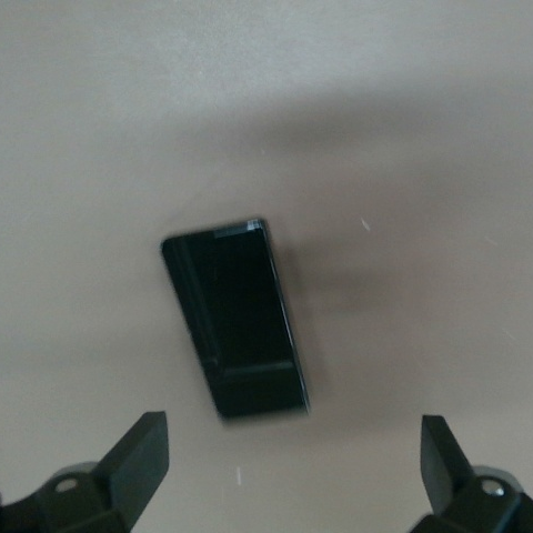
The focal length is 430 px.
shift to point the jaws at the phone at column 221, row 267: Left 6.0 centimeters, then up 4.5 centimeters.
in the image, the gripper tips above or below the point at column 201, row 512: Above.
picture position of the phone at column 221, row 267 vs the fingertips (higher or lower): Higher.
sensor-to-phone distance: 29.5 centimeters.
